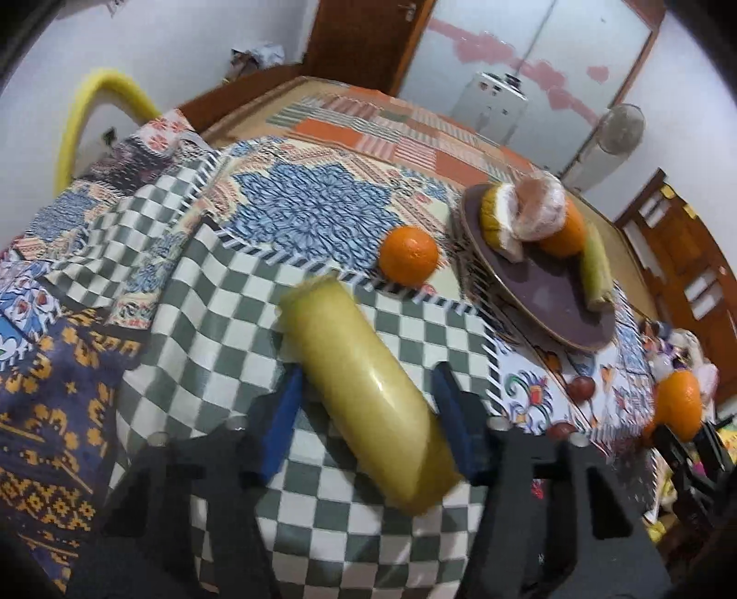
Test: the small orange at (409, 254) width greater than 0.059 m? No
Which is farther from the spot the photo was taken from, the plate at (548, 295) or the small orange at (409, 254)? Farther: the plate
